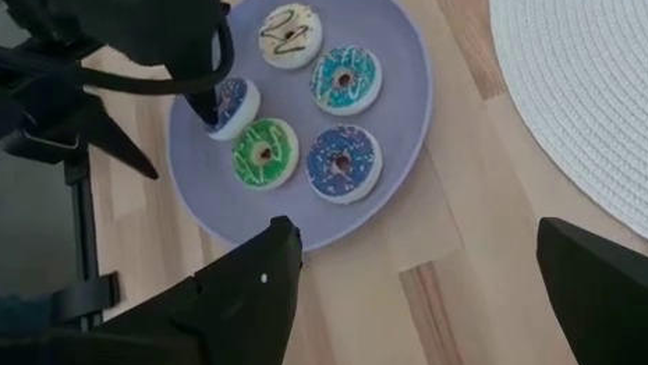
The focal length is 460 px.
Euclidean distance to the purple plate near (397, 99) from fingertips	19.2 centimeters
